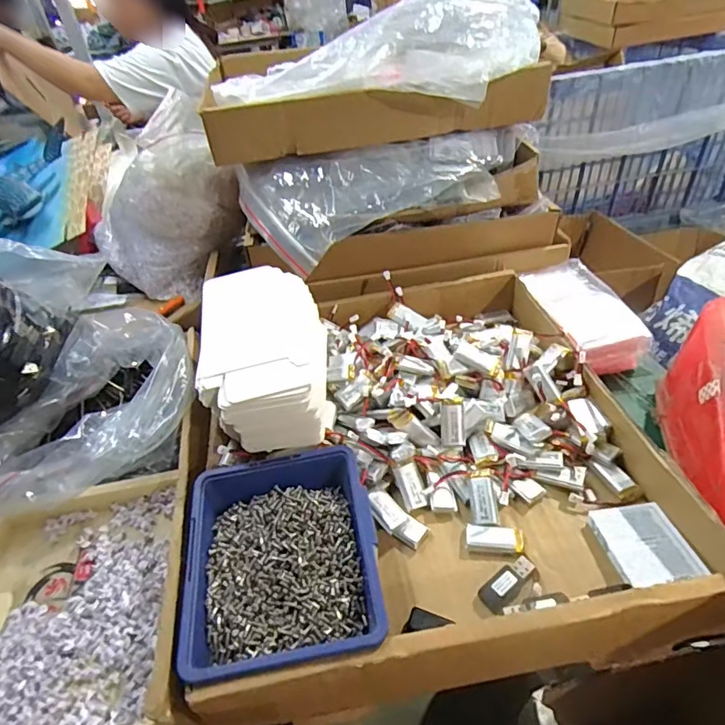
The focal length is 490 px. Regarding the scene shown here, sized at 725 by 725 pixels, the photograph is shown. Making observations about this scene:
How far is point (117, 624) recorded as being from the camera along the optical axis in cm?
34.2

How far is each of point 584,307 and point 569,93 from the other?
93.1 cm

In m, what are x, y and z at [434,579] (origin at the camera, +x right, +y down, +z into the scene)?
(0.052, 0.158, 0.358)

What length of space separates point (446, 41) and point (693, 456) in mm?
434

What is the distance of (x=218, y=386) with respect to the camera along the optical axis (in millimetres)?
367

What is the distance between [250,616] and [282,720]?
61 mm

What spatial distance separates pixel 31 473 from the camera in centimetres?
38.5

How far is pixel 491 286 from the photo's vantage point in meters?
0.571

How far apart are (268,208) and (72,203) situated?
0.414 m

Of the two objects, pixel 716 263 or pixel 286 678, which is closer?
pixel 286 678

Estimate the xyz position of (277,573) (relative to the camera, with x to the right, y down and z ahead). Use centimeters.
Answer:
(-5.8, 14.4, 33.4)

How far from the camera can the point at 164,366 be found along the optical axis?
0.437m

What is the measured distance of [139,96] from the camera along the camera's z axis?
124.2 centimetres

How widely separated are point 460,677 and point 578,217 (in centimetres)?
137.9

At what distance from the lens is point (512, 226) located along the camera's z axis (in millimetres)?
592

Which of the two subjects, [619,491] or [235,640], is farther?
[619,491]

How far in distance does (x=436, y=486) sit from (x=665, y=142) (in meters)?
1.375

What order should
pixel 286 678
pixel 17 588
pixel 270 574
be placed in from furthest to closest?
1. pixel 17 588
2. pixel 270 574
3. pixel 286 678

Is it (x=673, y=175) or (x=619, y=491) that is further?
(x=673, y=175)

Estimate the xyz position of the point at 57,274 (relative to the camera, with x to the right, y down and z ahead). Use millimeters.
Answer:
(-373, -107, 582)

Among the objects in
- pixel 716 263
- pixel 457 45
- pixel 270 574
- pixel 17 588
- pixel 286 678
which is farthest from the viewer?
pixel 716 263

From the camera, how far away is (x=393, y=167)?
20.89 inches

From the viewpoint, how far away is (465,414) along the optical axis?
1.401 feet
